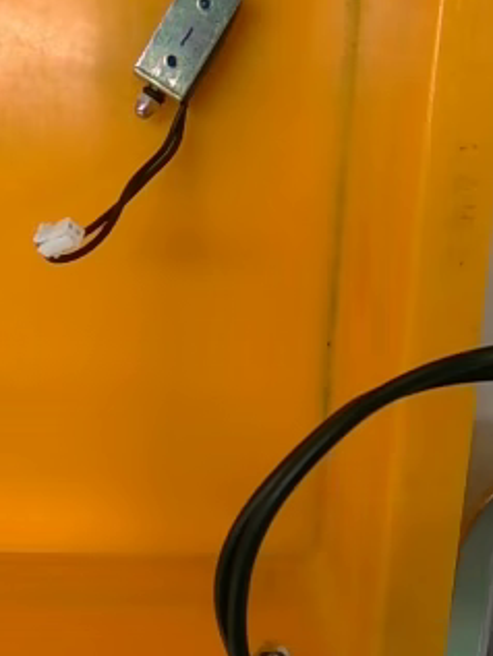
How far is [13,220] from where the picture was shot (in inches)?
8.59

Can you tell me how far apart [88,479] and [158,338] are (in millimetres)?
47

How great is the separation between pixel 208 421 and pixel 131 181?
0.237 feet

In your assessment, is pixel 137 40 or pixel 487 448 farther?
pixel 487 448

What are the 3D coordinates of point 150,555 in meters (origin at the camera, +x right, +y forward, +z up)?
(-0.029, 0.241, -0.068)

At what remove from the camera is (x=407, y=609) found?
174mm

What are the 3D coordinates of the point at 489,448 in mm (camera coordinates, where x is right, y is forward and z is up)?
(72, 238, -36)

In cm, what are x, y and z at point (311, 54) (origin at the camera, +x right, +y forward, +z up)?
(1.7, 21.1, 7.0)

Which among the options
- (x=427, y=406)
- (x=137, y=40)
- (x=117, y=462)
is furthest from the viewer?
(x=117, y=462)

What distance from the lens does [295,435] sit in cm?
23.4

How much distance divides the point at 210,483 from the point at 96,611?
4.7 centimetres

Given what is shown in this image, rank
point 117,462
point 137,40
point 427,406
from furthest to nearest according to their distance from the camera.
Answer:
1. point 117,462
2. point 137,40
3. point 427,406

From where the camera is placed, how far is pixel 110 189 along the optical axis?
0.217m

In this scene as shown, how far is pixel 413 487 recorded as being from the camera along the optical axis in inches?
6.61

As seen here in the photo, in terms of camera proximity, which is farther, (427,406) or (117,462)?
(117,462)

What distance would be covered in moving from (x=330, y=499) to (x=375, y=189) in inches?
3.65

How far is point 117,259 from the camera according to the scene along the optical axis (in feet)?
0.727

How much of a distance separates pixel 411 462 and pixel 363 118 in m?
0.089

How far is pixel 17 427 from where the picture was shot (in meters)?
0.231

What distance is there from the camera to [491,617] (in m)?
0.249

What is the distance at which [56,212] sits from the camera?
0.218 m

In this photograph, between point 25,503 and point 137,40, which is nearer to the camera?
point 137,40

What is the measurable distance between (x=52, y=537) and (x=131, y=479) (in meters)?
0.030
